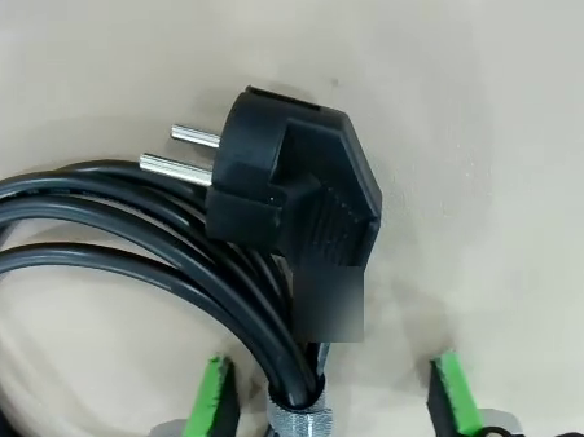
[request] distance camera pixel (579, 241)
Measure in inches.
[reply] 5 inches
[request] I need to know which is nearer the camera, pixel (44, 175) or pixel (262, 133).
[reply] Pixel (262, 133)
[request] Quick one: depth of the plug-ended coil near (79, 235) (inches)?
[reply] 5 inches
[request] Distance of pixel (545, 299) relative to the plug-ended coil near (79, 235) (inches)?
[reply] 6 inches
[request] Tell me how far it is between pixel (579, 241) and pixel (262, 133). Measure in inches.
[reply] 4 inches
